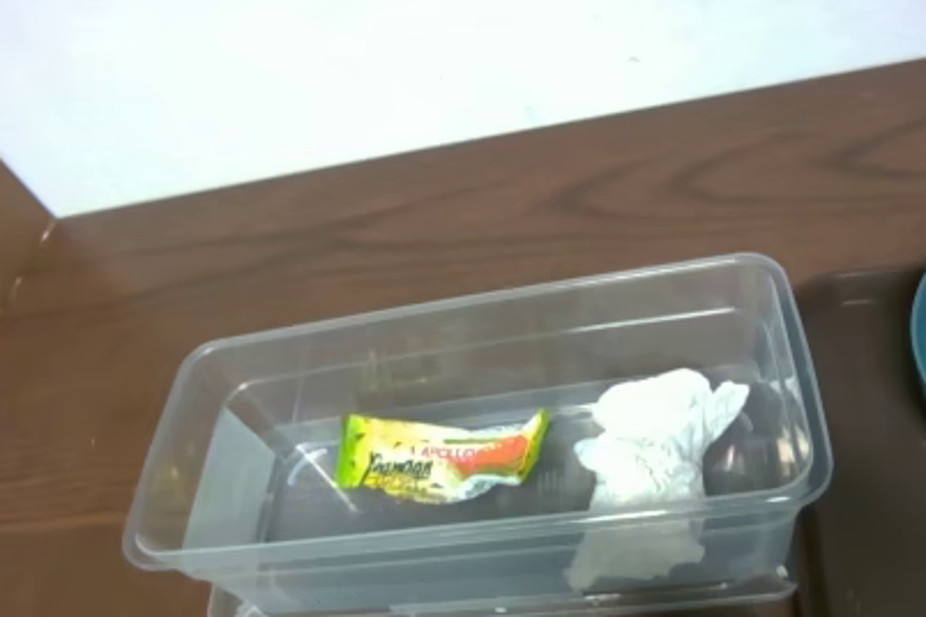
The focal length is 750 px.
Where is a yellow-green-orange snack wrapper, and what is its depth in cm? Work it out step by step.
Position in the image: (424, 463)
Endpoints: (441, 427), (443, 503)
Size in pixels = √((443 - 441)² + (503 - 427)²) = 76 px
Physical size ≈ 4.5 cm
Distance = focal length × physical size / size in pixels = 750 × 4.5 / 76 = 44.4 cm
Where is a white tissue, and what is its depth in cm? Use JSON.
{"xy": [664, 413], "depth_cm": 39.5}
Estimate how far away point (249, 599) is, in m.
0.391
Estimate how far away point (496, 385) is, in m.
0.440
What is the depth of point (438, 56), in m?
0.583
